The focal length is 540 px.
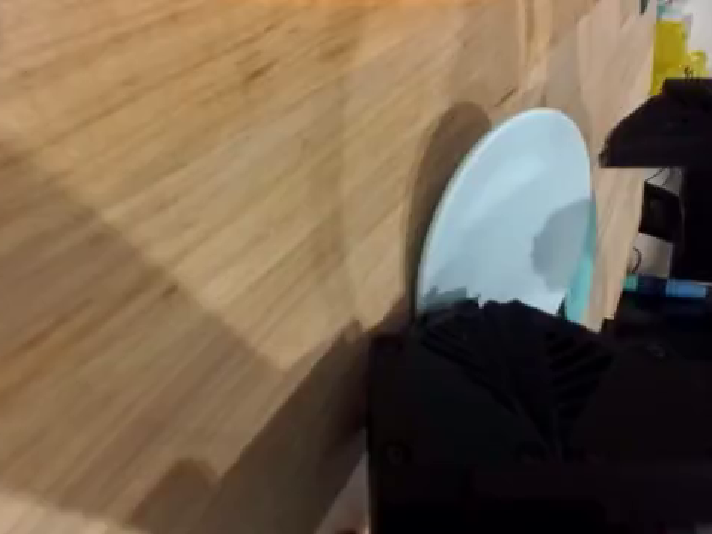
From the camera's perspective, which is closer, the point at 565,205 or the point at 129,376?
the point at 129,376

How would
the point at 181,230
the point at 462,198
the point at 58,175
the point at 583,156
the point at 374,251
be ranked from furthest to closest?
1. the point at 583,156
2. the point at 462,198
3. the point at 374,251
4. the point at 181,230
5. the point at 58,175

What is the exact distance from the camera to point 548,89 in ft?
1.061

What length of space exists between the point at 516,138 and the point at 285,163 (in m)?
0.103

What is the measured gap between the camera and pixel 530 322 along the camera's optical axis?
16.8 centimetres

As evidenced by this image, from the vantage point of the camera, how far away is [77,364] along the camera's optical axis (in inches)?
3.42

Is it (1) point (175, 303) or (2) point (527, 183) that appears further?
(2) point (527, 183)

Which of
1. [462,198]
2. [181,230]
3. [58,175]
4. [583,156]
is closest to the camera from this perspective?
[58,175]

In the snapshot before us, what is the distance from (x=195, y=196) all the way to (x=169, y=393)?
3.8 cm

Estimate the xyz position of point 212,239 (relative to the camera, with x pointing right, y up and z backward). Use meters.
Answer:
(-0.029, 0.006, -0.108)

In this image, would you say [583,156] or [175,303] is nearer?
[175,303]

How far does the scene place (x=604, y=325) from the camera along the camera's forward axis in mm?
700

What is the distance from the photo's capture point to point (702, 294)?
2.186 metres

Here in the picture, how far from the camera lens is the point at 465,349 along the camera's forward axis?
16.1cm

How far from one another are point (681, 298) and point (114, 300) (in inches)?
100.33

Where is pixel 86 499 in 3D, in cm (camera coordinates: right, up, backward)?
(-4.5, -3.9, -9.1)

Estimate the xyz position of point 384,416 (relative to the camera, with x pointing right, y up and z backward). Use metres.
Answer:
(0.007, -0.037, -0.132)

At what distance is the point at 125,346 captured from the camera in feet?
0.308

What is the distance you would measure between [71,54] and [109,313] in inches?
1.61

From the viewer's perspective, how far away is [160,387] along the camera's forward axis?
10.1 cm

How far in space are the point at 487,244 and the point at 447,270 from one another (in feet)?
0.074

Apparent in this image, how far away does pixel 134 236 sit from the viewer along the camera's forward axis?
93 millimetres

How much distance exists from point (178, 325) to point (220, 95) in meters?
0.046
